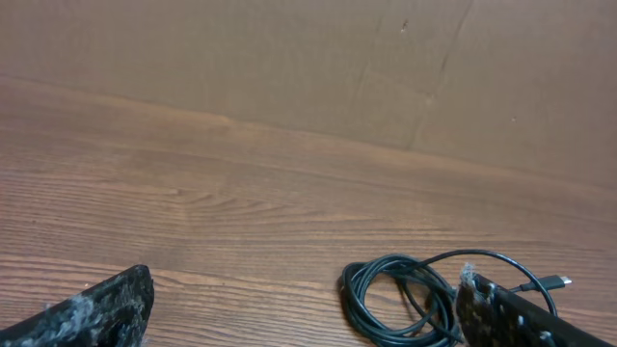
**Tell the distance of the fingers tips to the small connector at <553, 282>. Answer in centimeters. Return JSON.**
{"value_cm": 30.2}

